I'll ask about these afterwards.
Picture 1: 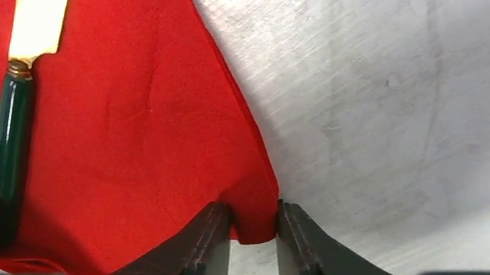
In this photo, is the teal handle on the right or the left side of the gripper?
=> left
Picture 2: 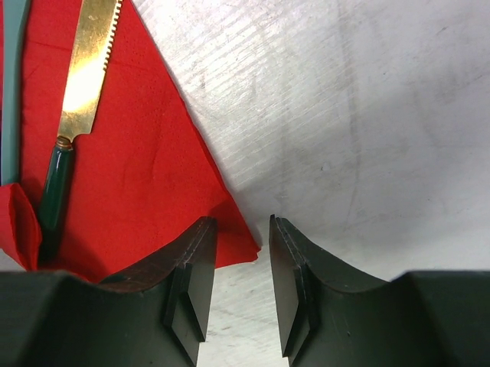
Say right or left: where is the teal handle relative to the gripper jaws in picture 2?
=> left
